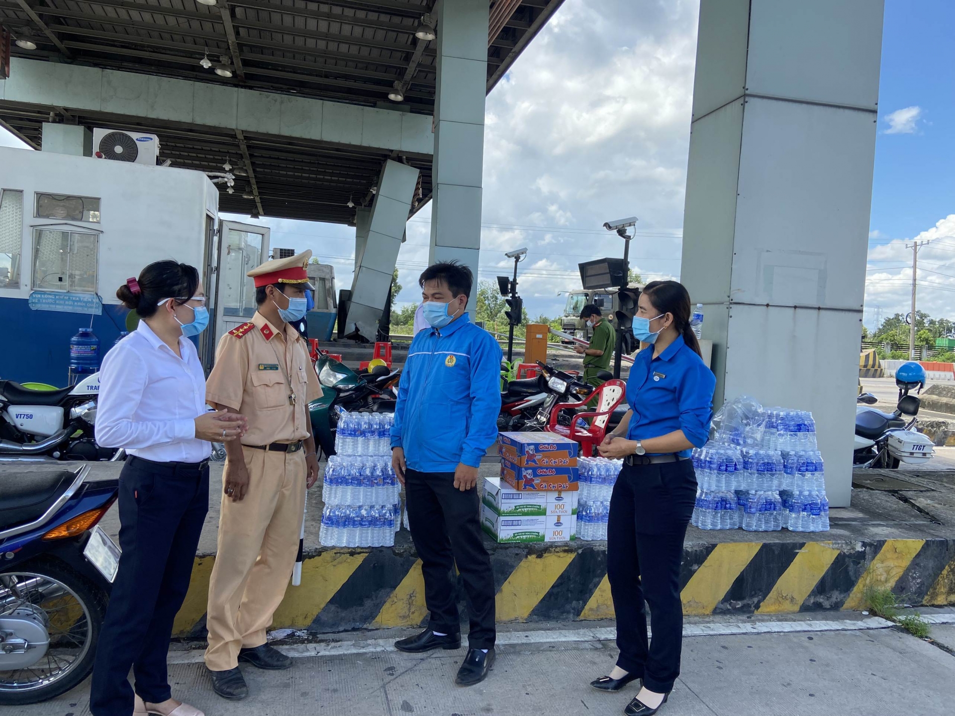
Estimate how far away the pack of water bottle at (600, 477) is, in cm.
407.8
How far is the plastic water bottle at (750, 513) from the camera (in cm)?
435.2
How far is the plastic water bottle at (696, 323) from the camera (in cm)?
544.9
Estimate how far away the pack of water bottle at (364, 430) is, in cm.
390.4
